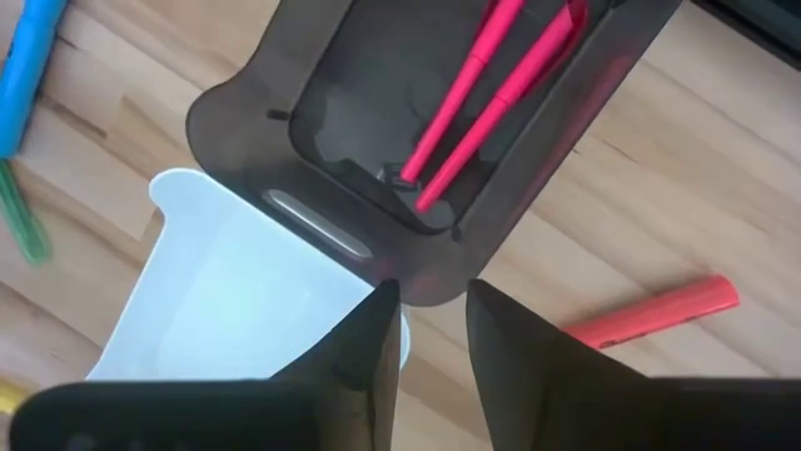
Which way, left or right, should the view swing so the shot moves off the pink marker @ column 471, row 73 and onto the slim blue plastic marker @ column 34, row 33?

left

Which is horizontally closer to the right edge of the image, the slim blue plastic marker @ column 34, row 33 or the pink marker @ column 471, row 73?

the pink marker

